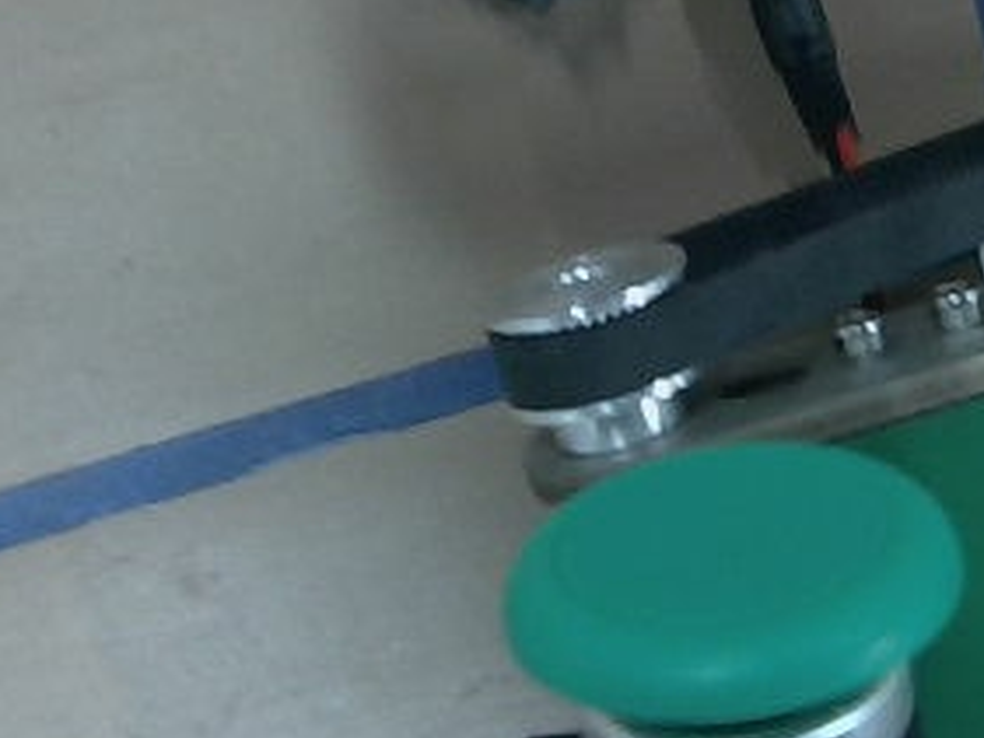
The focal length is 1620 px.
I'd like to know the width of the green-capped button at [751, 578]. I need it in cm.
3.9 cm

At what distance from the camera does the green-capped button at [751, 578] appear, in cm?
13.9 cm

